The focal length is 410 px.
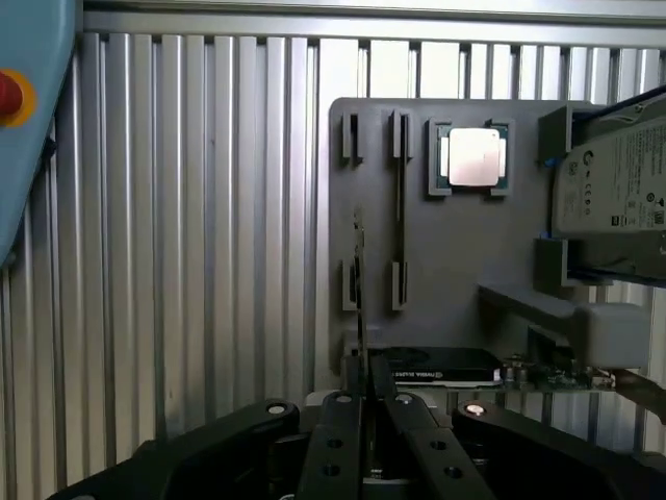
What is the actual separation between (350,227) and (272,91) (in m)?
0.122

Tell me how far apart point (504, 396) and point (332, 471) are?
0.309m

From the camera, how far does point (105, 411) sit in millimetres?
326

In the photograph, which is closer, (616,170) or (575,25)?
(616,170)

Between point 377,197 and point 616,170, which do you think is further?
point 377,197

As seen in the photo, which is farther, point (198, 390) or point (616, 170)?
point (198, 390)

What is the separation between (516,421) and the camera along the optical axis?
0.315 ft

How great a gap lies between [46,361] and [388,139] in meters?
0.322

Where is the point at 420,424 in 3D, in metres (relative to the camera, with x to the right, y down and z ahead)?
(0.021, 0.040, 0.095)

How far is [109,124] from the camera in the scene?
1.029 feet

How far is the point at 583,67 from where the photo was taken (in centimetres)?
32.3

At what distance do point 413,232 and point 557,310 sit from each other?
12.6cm

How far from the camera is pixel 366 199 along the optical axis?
315 mm

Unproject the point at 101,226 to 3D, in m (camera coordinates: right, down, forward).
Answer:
(-0.181, -0.022, 0.318)

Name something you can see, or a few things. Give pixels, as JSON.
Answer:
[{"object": "edge-on ram", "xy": [359, 280]}]

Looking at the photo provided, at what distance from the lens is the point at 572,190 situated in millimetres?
287

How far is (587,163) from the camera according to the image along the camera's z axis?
0.271 metres

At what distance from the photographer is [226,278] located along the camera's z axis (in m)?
0.323
